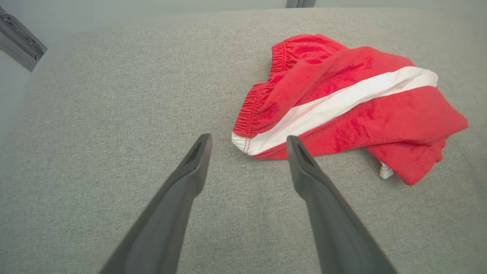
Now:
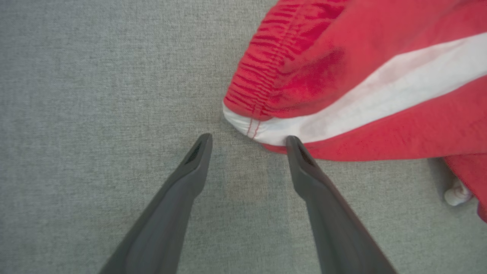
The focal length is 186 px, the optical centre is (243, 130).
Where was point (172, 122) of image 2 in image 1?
hidden
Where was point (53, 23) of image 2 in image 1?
[146, 101]
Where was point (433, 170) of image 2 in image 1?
[366, 158]
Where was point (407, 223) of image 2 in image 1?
[355, 194]
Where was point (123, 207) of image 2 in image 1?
hidden
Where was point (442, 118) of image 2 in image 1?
[352, 124]
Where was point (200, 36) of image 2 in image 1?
[216, 101]
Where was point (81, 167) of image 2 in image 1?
[159, 167]
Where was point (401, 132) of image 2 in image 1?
[330, 135]
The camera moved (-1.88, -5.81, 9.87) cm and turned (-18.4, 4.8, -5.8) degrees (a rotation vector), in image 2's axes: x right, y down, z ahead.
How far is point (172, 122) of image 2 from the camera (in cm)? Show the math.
Same point in image 1: hidden, so can't triangulate
Depth by eye: about 11.5 cm
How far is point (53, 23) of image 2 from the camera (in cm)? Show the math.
Same point in image 1: (146, 101)
Lens distortion: too large to triangulate
Depth by eye: about 11.3 cm
